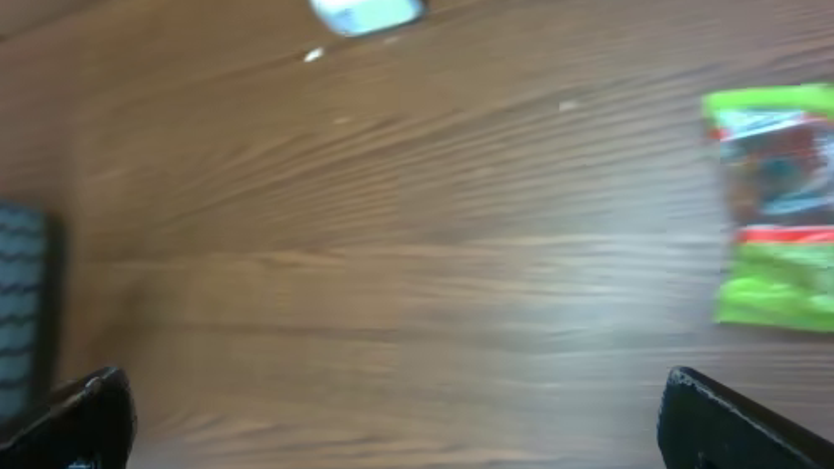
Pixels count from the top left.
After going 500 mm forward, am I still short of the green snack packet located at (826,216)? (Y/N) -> N.
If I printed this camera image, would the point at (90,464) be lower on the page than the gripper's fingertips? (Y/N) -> Y.
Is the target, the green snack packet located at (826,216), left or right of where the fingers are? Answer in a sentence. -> The side of the gripper that the green snack packet located at (826,216) is on is the right.
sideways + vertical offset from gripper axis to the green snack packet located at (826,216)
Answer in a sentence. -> It's 250 mm right and 69 mm down in the gripper's frame.
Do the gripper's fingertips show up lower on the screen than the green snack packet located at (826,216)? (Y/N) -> Y.
